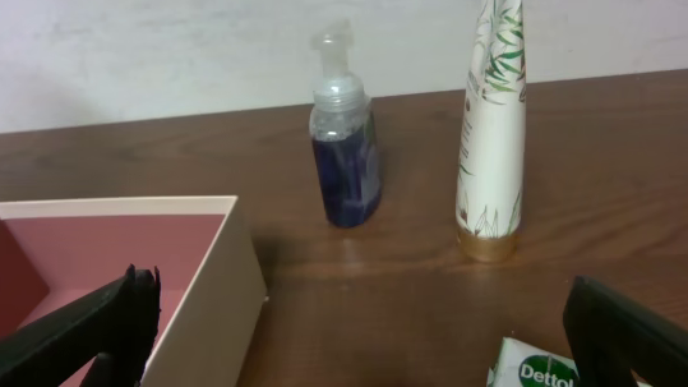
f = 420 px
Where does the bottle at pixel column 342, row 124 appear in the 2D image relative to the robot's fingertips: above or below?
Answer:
Above
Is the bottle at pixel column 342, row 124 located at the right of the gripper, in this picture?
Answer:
No
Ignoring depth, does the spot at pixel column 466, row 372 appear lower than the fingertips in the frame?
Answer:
Yes
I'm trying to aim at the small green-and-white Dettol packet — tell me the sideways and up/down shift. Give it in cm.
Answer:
Right 8.9 centimeters and down 12.0 centimeters
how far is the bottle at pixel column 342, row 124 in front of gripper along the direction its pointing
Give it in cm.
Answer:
Roughly 23.5 centimeters
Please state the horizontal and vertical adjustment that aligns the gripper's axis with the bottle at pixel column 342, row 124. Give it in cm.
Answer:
Left 1.5 centimeters and down 4.2 centimeters
